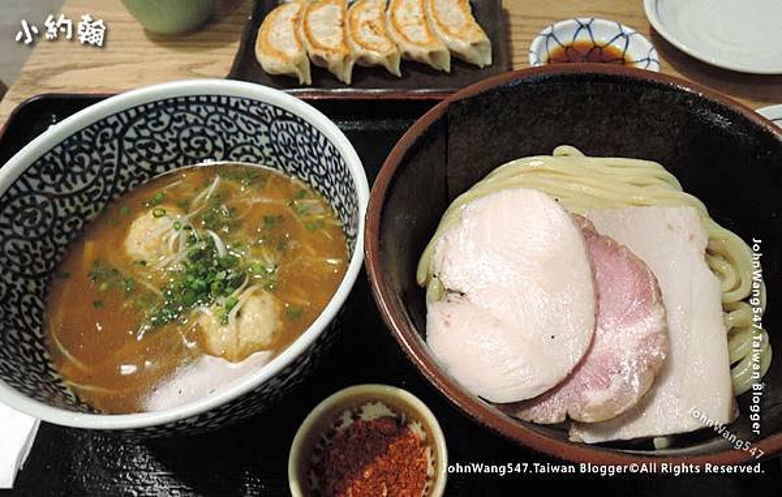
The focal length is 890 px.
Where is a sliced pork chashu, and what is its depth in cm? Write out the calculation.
Position in the image: (686, 324)
Edge pixels: (670, 209), (678, 431)
Size in pixels = sqrt((678 - 670)^2 + (431 - 209)^2) = 222 px
Physical size: about 10.2 cm
Distance from the camera = focal length * physical size / size in pixels = 890 * 10.2 / 222 = 40.9 cm
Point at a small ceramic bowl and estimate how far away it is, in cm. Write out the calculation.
Position in the image: (594, 42)
Edge pixels: (535, 38), (656, 50)
Size in pixels = sqrt((656 - 535)^2 + (50 - 38)^2) = 122 px
Physical size: about 8.9 cm
Distance from the camera = focal length * physical size / size in pixels = 890 * 8.9 / 122 = 64.9 cm
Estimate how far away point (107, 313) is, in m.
0.460
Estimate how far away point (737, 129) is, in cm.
43.3
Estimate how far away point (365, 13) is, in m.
0.674
